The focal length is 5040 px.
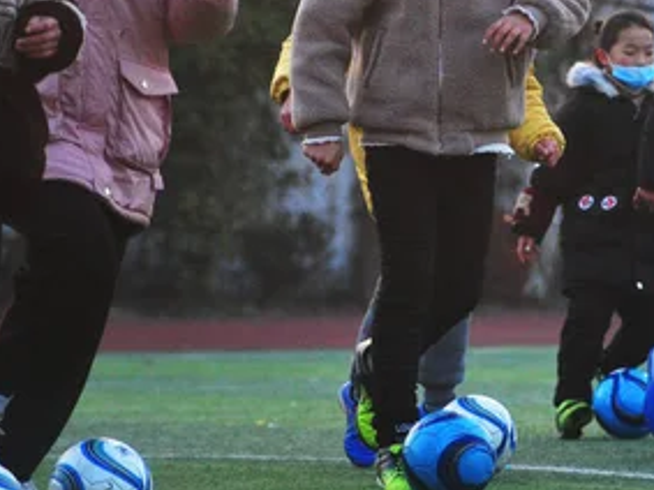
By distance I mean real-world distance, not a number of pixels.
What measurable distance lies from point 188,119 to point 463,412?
37466 millimetres

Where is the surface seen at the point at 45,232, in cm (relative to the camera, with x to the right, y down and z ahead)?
(-75, -3, 1338)

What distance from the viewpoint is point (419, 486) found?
46.3 feet

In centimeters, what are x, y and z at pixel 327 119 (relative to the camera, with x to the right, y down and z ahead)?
(0, -37, 1498)

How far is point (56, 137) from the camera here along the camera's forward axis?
45.2 ft

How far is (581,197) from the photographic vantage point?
72.4 feet

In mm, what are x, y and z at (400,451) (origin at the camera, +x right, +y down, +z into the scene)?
(212, 594, 14488)

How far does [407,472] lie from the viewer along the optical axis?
46.4 feet

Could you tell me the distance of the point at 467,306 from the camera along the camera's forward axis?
15906 mm

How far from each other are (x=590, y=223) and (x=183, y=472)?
15.7 feet

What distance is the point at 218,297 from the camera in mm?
54059

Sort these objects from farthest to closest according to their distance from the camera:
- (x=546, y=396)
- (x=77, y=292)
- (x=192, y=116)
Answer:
(x=192, y=116) > (x=546, y=396) > (x=77, y=292)

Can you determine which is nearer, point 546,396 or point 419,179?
point 419,179

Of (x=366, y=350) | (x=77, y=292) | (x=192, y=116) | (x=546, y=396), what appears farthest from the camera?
(x=192, y=116)

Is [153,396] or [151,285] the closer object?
[153,396]

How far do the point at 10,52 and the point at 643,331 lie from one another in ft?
30.5

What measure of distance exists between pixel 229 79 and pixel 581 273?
2994cm

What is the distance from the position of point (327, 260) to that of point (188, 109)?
4.54m

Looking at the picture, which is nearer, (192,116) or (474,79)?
(474,79)

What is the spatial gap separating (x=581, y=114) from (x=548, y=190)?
1.40 feet

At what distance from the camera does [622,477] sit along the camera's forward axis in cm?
1657

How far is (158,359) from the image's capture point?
128ft

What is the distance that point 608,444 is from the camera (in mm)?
19855
